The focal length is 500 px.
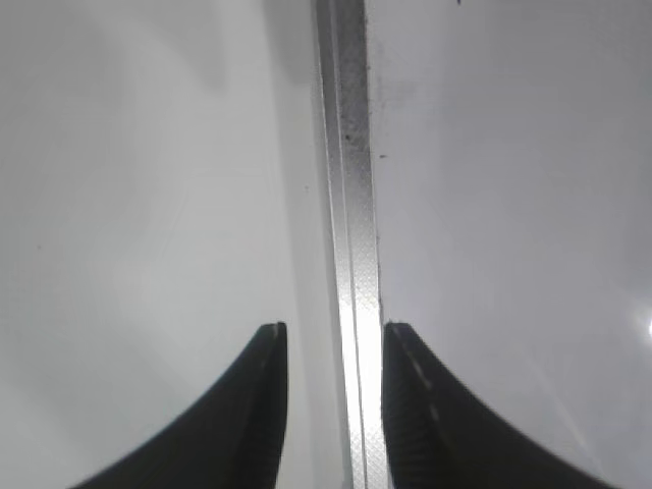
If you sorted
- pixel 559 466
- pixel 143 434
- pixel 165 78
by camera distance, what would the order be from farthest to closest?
pixel 143 434 > pixel 165 78 > pixel 559 466

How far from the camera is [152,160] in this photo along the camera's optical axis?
0.200 meters

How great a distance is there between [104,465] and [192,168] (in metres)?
0.162

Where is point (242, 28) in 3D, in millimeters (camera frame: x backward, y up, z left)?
(-184, 73, 30)

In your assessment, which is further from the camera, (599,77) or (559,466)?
(599,77)

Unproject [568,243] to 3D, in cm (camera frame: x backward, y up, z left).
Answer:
(-22.5, -0.7, -10.8)

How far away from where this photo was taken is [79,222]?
20.9cm

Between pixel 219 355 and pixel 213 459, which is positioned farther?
pixel 219 355

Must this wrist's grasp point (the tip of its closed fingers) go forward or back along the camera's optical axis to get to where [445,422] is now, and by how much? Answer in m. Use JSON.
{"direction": "back", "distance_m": 0.043}

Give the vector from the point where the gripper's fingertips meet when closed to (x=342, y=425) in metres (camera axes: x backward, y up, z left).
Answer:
(-0.133, -0.064, -0.006)

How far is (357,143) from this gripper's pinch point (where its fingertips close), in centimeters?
10.9

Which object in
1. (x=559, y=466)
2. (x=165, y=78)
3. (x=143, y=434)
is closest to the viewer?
(x=559, y=466)

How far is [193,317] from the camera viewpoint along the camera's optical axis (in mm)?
227

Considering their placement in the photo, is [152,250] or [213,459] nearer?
[213,459]

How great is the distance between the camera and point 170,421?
0.810ft

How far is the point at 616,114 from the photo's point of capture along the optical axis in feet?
0.675

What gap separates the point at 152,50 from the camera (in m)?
0.186

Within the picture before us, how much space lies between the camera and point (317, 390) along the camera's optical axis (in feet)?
0.806

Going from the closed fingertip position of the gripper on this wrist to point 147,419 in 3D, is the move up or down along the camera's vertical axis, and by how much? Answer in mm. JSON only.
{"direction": "down", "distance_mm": 58}

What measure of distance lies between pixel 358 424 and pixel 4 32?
0.736ft

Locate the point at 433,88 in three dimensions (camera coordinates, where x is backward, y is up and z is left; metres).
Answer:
(-0.197, 0.055, -0.042)

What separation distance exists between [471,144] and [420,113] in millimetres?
25

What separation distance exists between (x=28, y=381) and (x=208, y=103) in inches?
6.15

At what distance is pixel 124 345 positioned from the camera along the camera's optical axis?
230 mm

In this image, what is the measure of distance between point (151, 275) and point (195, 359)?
4.6 cm

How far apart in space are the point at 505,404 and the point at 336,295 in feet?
0.351

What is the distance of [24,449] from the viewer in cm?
24.8
